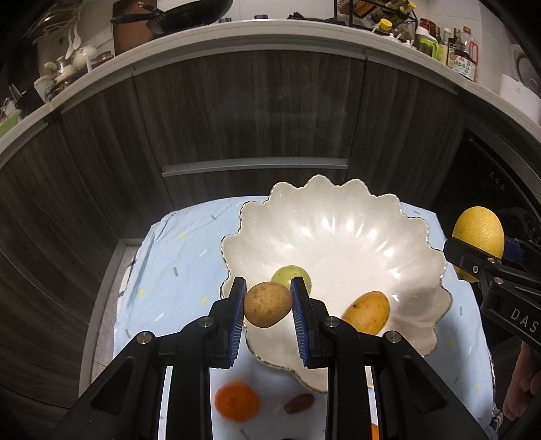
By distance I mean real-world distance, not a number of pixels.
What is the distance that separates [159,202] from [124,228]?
28.5cm

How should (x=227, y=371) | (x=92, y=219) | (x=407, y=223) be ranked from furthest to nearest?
(x=92, y=219), (x=407, y=223), (x=227, y=371)

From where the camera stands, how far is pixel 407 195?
0.66 meters

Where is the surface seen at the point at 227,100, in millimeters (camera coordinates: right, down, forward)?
(-99, -321, 433)

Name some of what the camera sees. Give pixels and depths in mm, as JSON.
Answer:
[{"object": "pale blue speckled cloth", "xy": [175, 257], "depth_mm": 288}, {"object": "white glossy scalloped ceramic bowl", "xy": [338, 237], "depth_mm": 304}, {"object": "orange mandarin", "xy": [236, 401], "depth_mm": 144}, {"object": "yellow-orange oval mango", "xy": [367, 311], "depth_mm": 193}, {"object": "small round tan-brown speckled fruit", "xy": [266, 304], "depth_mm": 100}]

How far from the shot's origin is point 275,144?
0.54 m

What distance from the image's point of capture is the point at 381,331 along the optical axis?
205 millimetres

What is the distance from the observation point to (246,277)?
0.23m

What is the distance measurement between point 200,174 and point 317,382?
23.67 inches

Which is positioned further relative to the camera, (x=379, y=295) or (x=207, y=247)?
(x=207, y=247)

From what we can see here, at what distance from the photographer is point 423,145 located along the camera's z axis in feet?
1.62

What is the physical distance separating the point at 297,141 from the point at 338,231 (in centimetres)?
33.2

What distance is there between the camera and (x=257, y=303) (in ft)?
0.33

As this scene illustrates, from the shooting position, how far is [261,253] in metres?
0.27

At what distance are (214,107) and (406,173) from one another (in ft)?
2.10

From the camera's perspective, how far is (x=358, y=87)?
39.7 centimetres

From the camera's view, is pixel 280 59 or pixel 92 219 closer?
pixel 280 59

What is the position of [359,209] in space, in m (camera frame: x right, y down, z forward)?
(0.142, -0.032, 0.299)
